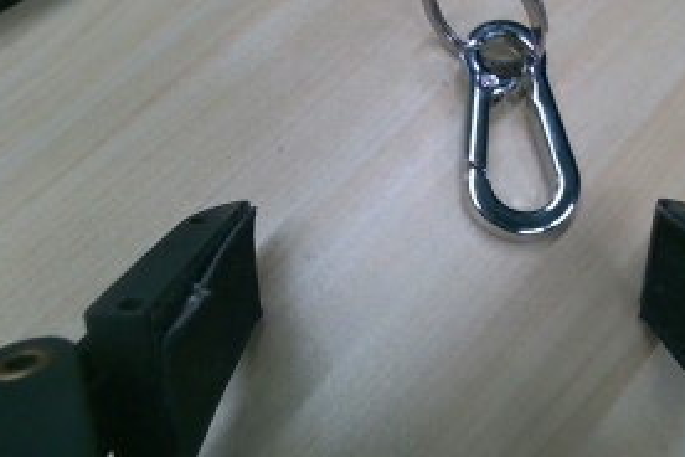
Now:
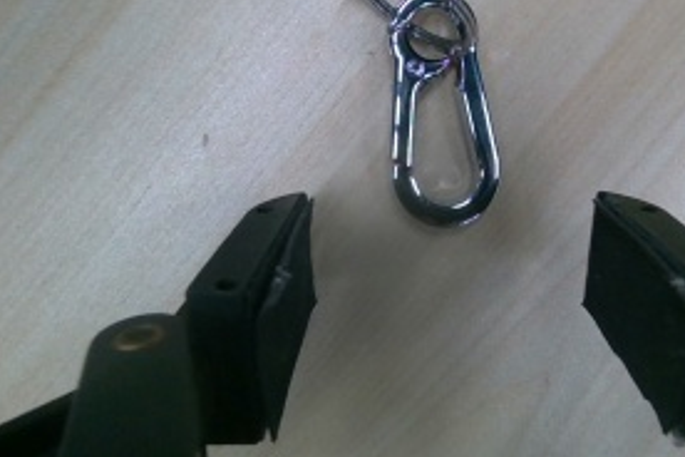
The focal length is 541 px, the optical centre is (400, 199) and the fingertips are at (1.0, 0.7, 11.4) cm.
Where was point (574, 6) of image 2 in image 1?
[636, 51]
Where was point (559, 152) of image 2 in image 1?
[640, 176]
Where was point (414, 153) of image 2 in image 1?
[488, 162]
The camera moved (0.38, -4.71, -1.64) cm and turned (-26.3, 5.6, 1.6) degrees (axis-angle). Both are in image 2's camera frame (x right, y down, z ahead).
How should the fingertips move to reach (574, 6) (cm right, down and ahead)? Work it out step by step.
Match in image 1: (636, 51)
Lens distortion: small
Without the rotation = (636, 51) rotated by (26.3, -5.6, -1.6) degrees = (622, -274)
Disparity in y = -274 − 6 = -280 px
Pixels from centre = -274 − 199 = -473 px
Depth = (focal length × move down − pixels from centre × move ahead) ÷ disparity = (541 × (-4.71) − (-473) × (-1.64)) ÷ (-280) = (-2548.11 − 775.72) ÷ (-280) = -3323.83 ÷ (-280) = 11.9 cm
Right of the camera = (x − centre x) × depth ÷ focal length = (574 − 400) × 11.9 ÷ 541 = 3.8 cm
Down from the camera = (y − centre y) × depth ÷ focal length = (6 − 199) × 11.9 ÷ 541 = -4.2 cm
Offset = (right, down, depth) − fingertips = (3.8, -4.2, 11.9) − (1.0, 0.7, 11.4) = (2.8, -4.9, 0.5) cm
Between the fingers? no
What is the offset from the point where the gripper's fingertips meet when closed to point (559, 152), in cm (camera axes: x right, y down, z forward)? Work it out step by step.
Match in image 1: (640, 176)
Lens distortion: small
Without the rotation = (640, 176) rotated by (26.3, -5.6, -1.6) degrees = (602, -98)
Disparity in y = -98 − 152 = -250 px
Pixels from centre = -98 − 199 = -297 px
Depth = (focal length × move down − pixels from centre × move ahead) ÷ disparity = (541 × (-4.71) − (-297) × (-1.64)) ÷ (-250) = (-2548.11 − 487.08) ÷ (-250) = -3035.19 ÷ (-250) = 12.1 cm
Right of the camera = (x − centre x) × depth ÷ focal length = (559 − 400) × 12.1 ÷ 541 = 3.6 cm
Down from the camera = (y − centre y) × depth ÷ focal length = (152 − 199) × 12.1 ÷ 541 = -1.1 cm
Offset = (right, down, depth) − fingertips = (3.6, -1.1, 12.1) − (1.0, 0.7, 11.4) = (2.6, -1.8, 0.7) cm
Between the fingers? maybe
